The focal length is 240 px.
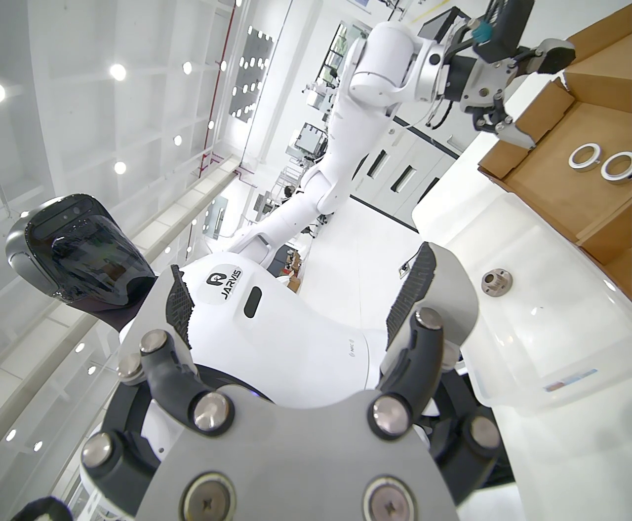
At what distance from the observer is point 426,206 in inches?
32.08

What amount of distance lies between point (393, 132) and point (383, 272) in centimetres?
237.4

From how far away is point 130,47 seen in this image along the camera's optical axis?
127.56 inches

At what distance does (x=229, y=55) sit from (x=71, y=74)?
10.495 feet

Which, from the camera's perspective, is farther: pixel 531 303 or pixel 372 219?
pixel 372 219

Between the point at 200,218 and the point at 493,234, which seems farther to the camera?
the point at 200,218

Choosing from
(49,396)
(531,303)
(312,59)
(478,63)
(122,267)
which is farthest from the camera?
(312,59)

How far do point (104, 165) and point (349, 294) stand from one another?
435.8 centimetres

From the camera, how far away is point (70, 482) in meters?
3.395

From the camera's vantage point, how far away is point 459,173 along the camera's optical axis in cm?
70.2

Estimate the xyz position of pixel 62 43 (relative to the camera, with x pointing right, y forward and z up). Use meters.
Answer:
(-2.871, 2.488, 2.518)

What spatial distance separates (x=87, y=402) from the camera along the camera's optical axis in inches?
156.02

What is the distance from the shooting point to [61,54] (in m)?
2.539

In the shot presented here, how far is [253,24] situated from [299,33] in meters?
1.046

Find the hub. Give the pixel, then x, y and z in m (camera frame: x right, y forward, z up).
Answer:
(498, 284), at (0.363, 0.420, -0.058)

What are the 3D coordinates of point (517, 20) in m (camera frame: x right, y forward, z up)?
(0.209, 0.195, 0.226)

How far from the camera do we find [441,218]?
71.1 cm

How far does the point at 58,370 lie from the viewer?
3410 mm
